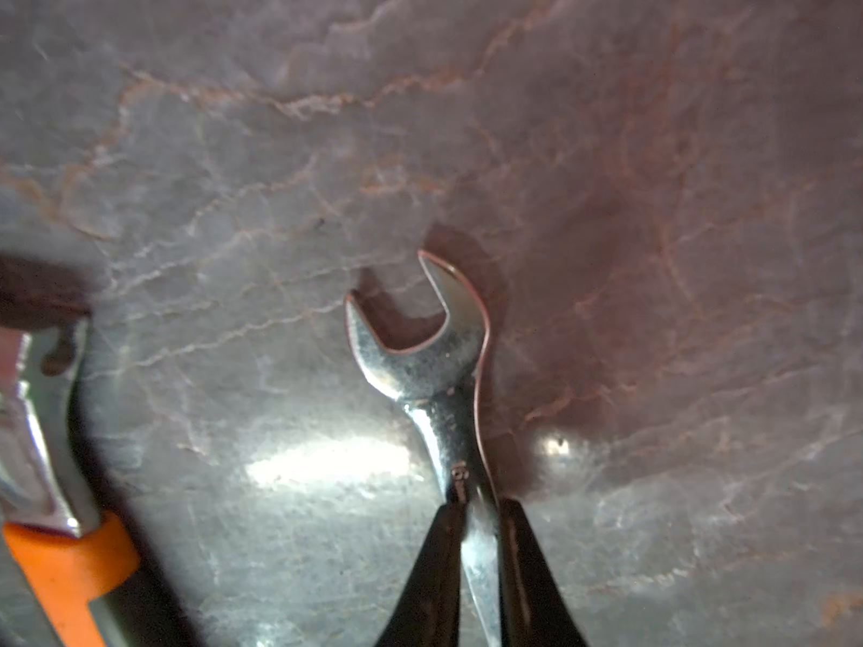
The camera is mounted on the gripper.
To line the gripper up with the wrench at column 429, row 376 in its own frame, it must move 4 centimetres up.
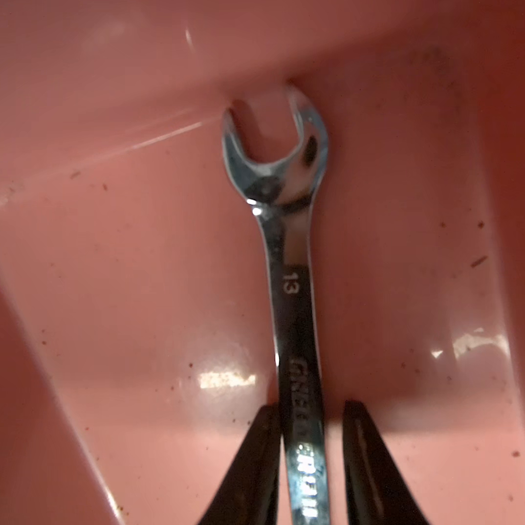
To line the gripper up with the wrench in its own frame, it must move 6 centimetres up.
